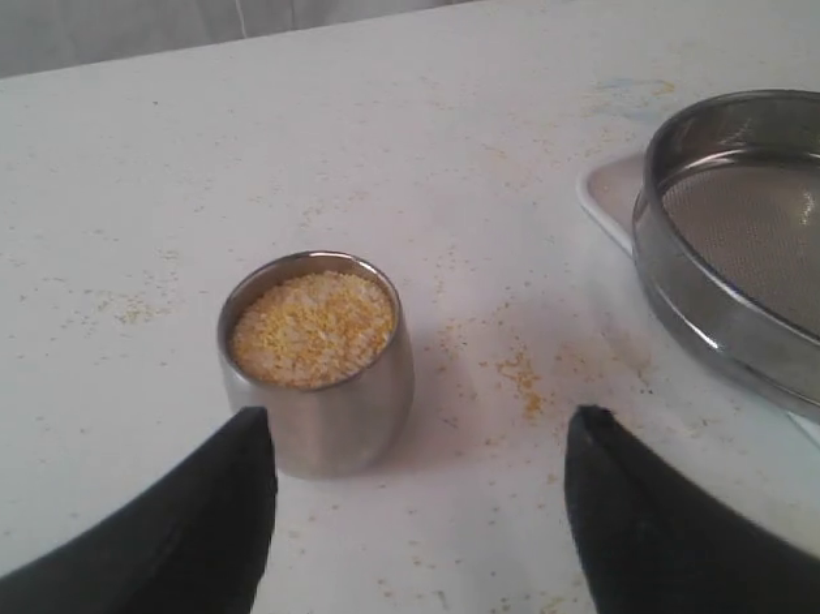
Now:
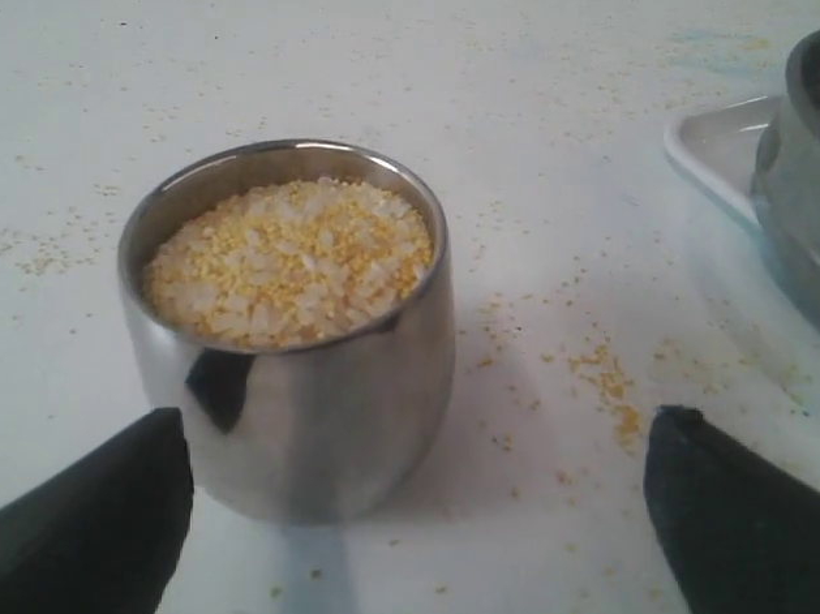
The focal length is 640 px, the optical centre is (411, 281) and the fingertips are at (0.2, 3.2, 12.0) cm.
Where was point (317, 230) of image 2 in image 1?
[326, 313]
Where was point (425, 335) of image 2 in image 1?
[392, 372]
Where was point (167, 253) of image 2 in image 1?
[241, 332]
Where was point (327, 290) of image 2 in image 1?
[334, 351]
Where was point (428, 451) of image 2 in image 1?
[401, 430]
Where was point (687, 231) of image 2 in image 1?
[588, 261]
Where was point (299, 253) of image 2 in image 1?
[317, 329]
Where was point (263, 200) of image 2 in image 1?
[293, 291]
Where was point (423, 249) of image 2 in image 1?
[388, 321]
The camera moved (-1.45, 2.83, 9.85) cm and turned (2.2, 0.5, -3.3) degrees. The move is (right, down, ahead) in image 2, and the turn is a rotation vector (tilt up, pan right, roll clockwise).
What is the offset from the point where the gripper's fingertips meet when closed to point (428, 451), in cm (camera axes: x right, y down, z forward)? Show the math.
In image 1: (401, 430)
Lens distortion: small
Corrected for the turn = (401, 430) rotated by (-2.2, -0.5, 3.3) degrees = (386, 455)
Parallax in x = 386 - 428 = -42 px
Pixels from centre = 386 - 411 = -25 px
Depth = (focal length × move right - pixels from centre × move ahead) / parallax = (640 × (-1.45) - (-25) × 9.85) / (-42) = (-928 - (-246.25)) / (-42) = -681.75 / (-42) = 16.2 cm
Right of the camera = (x - centre x) × depth / focal length = (428 - 411) × 16.2 / 640 = 0.4 cm
Down from the camera = (y - centre y) × depth / focal length = (451 - 281) × 16.2 / 640 = 4.3 cm
Offset = (right, down, depth) - fingertips = (0.4, 4.3, 16.2) - (0.2, 3.2, 12.0) = (0.2, 1.1, 4.2) cm
Would the fingertips close on that exact spot? no
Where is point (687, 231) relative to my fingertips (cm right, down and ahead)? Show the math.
In image 1: (588, 261)
Lens distortion: small
Corrected for the turn = (588, 261) rotated by (-2.2, -0.5, 3.3) degrees = (582, 296)
Parallax in x = 582 - 687 = -105 px
Pixels from centre = 582 - 411 = 171 px
Depth = (focal length × move right - pixels from centre × move ahead) / parallax = (640 × (-1.45) - 171 × 9.85) / (-105) = (-928 - 1684.35) / (-105) = -2612.35 / (-105) = 24.9 cm
Right of the camera = (x - centre x) × depth / focal length = (687 - 411) × 24.9 / 640 = 10.7 cm
Down from the camera = (y - centre y) × depth / focal length = (231 - 281) × 24.9 / 640 = -1.9 cm
Offset = (right, down, depth) - fingertips = (10.7, -1.9, 24.9) - (0.2, 3.2, 12.0) = (10.5, -5.1, 12.9) cm
Would the fingertips close on that exact spot? no
